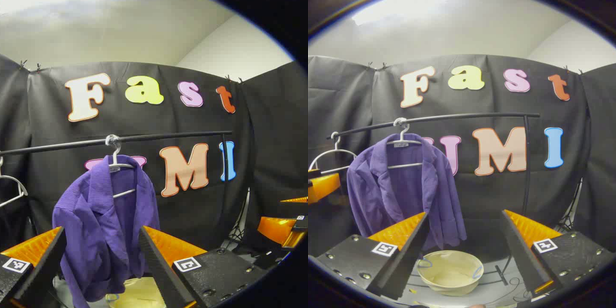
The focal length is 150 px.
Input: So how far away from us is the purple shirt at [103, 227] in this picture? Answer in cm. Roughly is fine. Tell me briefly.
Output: About 29 cm.
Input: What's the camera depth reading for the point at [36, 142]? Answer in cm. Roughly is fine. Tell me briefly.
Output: About 63 cm from the camera.
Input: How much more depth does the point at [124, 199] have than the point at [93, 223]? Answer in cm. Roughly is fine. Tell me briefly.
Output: Roughly 15 cm farther from the camera.
